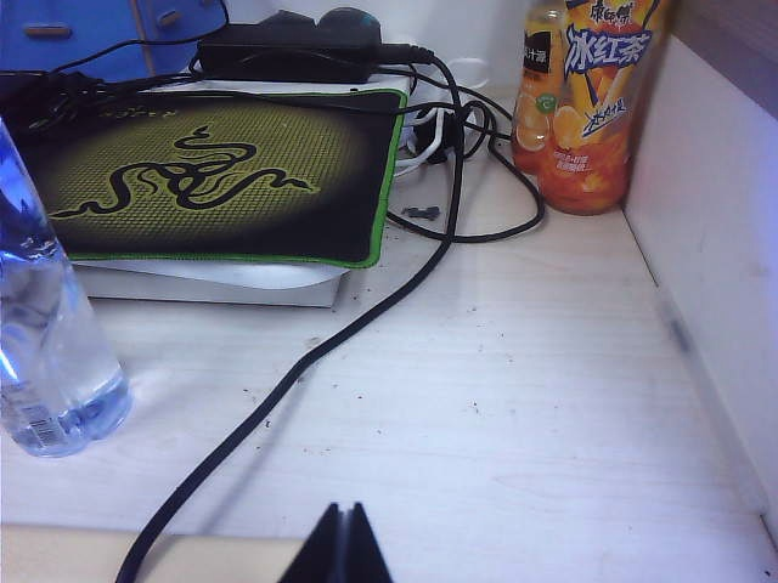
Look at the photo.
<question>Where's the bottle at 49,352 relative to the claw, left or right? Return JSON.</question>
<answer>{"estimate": "left"}</answer>
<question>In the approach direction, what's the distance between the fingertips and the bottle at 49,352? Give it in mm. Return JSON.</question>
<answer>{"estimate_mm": 119}</answer>
